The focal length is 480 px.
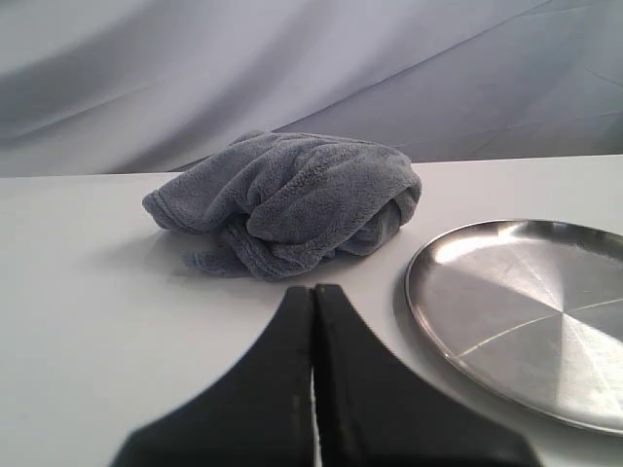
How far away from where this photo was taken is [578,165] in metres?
0.661

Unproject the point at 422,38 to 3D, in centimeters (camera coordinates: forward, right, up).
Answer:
(103.9, 24.4, 37.4)

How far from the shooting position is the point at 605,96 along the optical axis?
1091mm

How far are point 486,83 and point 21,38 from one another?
1.005m

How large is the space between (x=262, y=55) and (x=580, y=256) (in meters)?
0.792

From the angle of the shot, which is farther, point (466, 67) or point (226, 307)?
point (466, 67)

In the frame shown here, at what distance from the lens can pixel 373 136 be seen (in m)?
1.130

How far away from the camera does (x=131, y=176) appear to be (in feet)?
2.289

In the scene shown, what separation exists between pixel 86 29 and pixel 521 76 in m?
0.943

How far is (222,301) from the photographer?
43.2 cm

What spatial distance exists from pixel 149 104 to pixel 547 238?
904 millimetres

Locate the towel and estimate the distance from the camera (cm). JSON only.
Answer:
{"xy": [293, 199], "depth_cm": 41.7}

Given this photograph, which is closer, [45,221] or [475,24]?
[45,221]

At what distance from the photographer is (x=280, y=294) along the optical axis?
43.6 centimetres

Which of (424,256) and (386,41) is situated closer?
(424,256)

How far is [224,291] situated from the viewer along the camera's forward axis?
17.47 inches

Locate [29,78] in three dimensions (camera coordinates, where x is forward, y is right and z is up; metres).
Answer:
(1.058, -0.612, 0.292)

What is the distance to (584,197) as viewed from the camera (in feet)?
1.898
